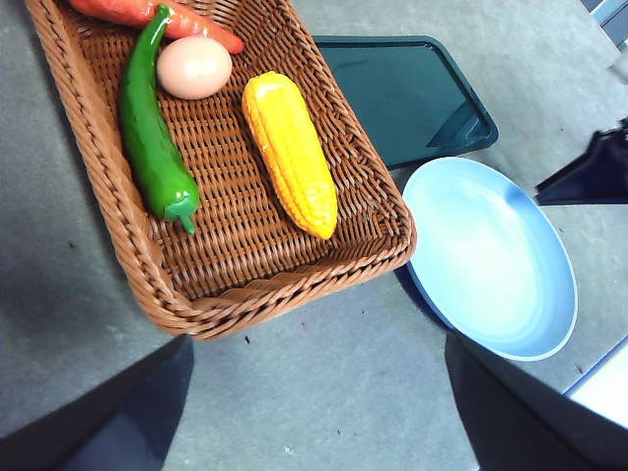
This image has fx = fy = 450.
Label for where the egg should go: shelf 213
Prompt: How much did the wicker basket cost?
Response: The photo can't show what the basket cost.

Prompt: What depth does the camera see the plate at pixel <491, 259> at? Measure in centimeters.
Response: 43.6 centimetres

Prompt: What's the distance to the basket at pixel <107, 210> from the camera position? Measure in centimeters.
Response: 23.6 centimetres

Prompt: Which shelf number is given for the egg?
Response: Shelf 213

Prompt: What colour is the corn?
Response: Yellow

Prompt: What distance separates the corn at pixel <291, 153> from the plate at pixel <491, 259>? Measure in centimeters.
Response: 23.6 centimetres

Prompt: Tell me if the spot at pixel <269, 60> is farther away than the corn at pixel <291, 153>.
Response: Yes

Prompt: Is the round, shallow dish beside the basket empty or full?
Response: The round dish is empty.

